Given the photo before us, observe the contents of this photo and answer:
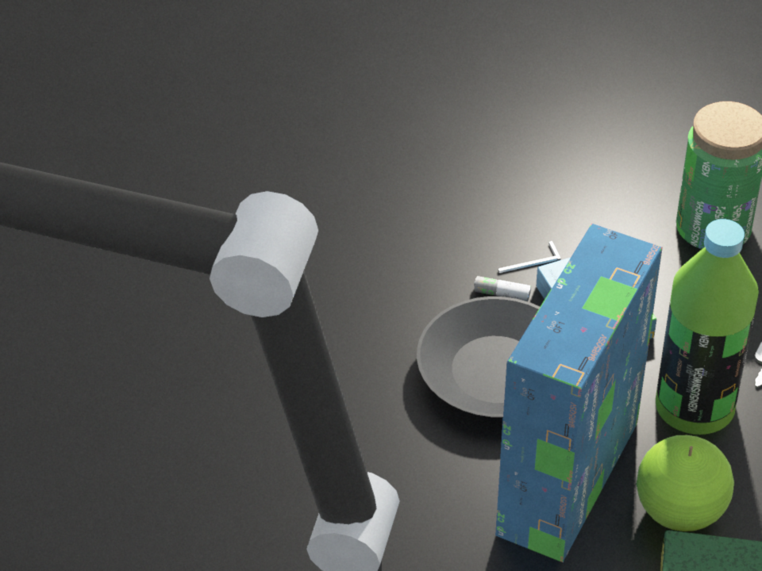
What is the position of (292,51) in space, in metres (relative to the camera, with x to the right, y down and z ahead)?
(-0.091, -0.241, 2.032)

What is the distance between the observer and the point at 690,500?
1.560 meters

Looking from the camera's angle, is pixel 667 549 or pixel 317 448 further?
pixel 667 549

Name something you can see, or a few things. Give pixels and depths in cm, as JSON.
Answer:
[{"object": "hex key", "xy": [534, 262], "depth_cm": 181.5}, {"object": "box", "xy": [575, 390], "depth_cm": 143.6}]

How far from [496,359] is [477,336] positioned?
0.031 m

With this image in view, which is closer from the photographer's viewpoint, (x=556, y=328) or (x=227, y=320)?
(x=556, y=328)

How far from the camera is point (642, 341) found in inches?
62.40

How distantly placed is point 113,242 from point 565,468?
419mm

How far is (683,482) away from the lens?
61.41 inches

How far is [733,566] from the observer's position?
154.6 cm

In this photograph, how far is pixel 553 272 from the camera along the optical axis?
177.6 cm

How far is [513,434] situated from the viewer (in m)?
1.505

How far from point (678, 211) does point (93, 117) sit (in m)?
0.586

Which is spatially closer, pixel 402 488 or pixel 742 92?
pixel 402 488

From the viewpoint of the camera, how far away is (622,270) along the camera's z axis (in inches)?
59.60

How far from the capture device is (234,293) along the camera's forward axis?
1.251 metres

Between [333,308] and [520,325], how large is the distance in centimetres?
17.0

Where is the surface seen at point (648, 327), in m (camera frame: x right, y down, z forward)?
(0.216, 0.034, 1.590)
